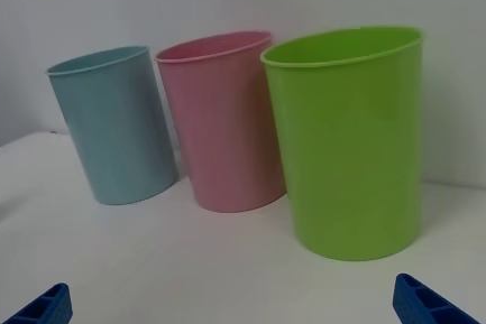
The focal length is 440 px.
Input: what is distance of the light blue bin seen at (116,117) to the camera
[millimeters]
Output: 629 mm
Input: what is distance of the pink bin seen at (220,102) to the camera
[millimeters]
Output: 523 mm
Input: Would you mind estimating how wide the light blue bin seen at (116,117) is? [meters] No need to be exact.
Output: 0.14 m
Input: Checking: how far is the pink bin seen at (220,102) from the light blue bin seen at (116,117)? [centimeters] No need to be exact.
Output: 18 cm
